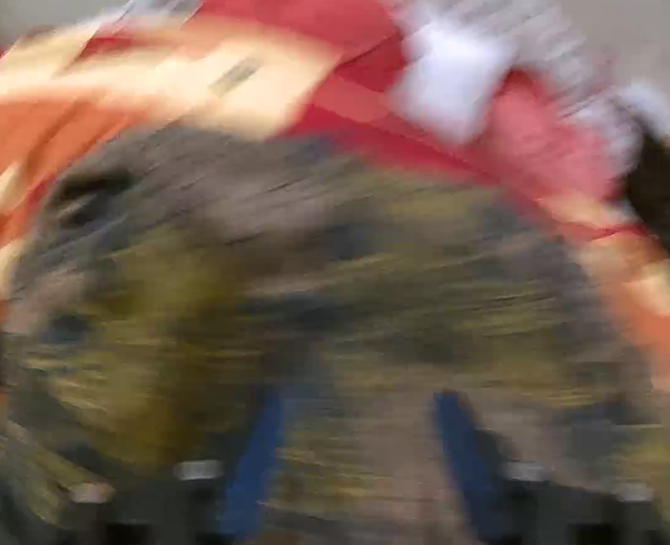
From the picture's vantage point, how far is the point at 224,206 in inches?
6.58

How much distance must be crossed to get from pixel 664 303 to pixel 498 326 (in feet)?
1.39

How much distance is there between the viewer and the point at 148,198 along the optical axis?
0.496ft

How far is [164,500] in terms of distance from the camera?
0.206ft

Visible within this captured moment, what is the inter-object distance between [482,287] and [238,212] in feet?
0.44

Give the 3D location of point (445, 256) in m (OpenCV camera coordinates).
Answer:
(0.060, -0.009, 0.201)

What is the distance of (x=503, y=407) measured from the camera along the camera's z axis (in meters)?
0.17

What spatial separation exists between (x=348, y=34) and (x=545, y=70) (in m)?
0.55

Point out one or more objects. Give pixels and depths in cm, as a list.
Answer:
- garment [374, 279]: 18.6 cm

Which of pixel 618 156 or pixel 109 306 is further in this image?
pixel 618 156

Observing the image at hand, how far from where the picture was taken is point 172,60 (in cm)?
24.5

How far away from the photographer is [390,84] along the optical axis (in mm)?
559

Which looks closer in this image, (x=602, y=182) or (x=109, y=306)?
(x=109, y=306)

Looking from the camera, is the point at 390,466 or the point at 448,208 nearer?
the point at 390,466

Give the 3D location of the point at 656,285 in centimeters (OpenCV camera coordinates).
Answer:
(46.1, 1.0, 40.2)

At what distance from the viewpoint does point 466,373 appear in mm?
181

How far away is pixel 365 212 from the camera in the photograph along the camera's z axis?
0.20 m

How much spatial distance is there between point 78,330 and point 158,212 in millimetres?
60
